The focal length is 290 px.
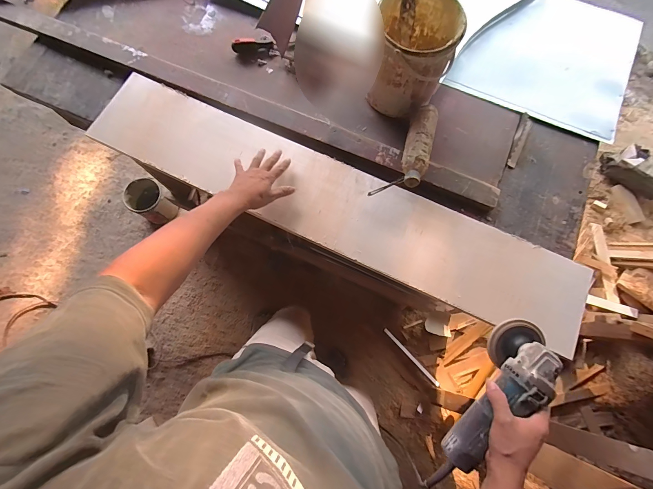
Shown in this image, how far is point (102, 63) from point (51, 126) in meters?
1.664

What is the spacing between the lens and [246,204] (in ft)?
1.797

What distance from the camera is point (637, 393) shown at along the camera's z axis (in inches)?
55.32

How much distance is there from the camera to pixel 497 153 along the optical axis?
0.724m

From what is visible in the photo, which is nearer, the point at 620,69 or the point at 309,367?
the point at 309,367

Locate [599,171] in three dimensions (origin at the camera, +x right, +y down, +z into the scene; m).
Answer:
(1.617, -0.432, 1.745)

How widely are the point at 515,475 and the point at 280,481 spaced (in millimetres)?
383

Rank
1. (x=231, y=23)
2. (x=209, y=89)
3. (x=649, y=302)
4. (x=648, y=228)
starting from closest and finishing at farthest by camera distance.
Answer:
(x=209, y=89), (x=231, y=23), (x=649, y=302), (x=648, y=228)

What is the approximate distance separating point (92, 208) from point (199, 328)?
3.106ft

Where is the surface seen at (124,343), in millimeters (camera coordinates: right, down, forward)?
(-197, 97, 287)

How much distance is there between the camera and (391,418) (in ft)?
4.498

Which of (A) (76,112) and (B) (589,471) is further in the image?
(B) (589,471)

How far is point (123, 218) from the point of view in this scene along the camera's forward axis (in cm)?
166.6

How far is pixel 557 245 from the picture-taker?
0.678 m

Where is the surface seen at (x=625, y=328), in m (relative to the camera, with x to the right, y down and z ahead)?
(1.206, 0.340, 1.189)

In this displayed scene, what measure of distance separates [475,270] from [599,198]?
172.2cm

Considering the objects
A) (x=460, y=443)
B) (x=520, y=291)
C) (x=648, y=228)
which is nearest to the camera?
(x=460, y=443)

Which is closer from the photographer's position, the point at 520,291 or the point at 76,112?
the point at 520,291

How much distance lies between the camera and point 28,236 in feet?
5.259

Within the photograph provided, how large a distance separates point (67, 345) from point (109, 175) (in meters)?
1.821

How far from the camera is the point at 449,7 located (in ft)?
1.989

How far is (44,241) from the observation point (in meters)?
1.591

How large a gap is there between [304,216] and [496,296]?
44.7cm
